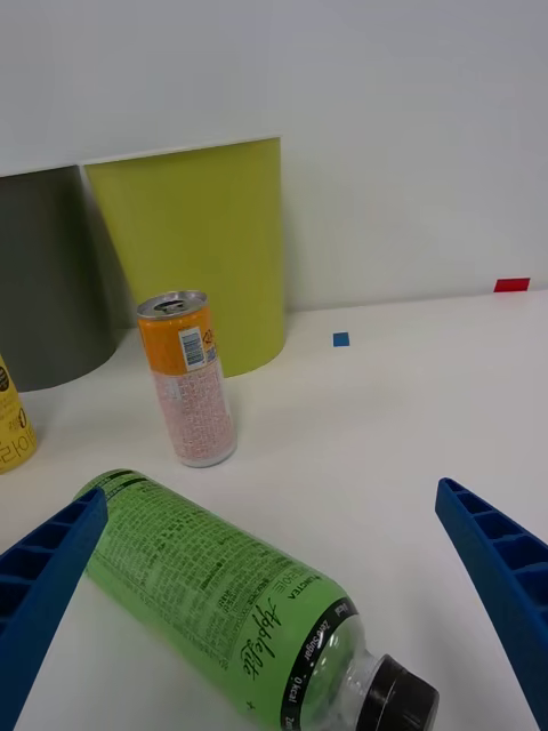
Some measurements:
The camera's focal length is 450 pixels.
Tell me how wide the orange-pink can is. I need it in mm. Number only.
49
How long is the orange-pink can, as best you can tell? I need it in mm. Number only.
138
